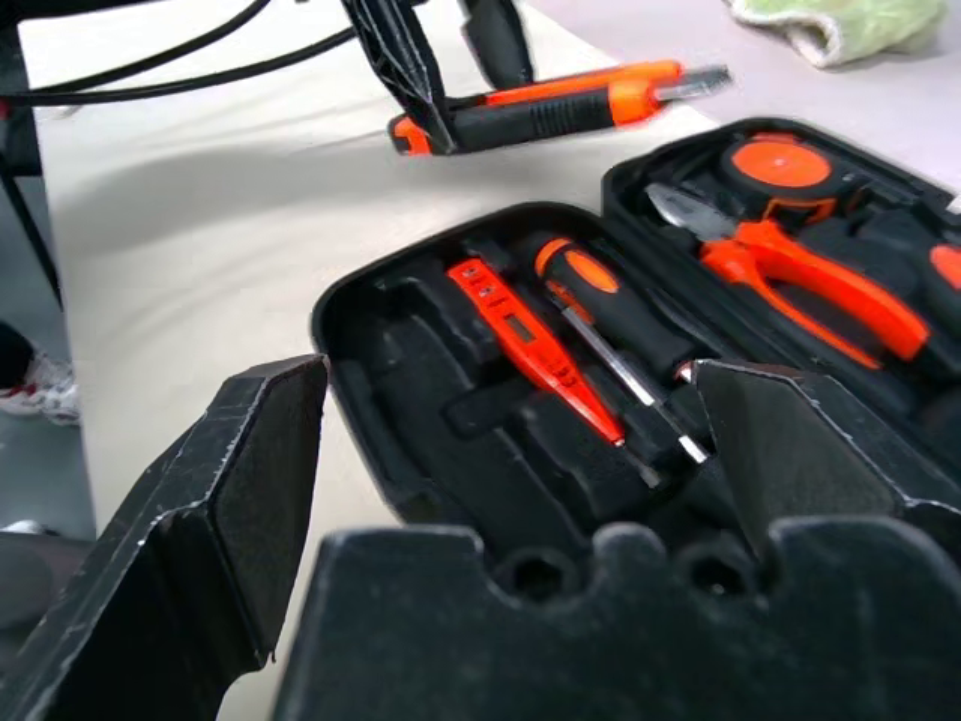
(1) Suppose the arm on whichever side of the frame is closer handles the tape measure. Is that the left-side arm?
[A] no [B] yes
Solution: A
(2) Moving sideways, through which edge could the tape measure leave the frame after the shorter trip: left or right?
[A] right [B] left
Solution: A
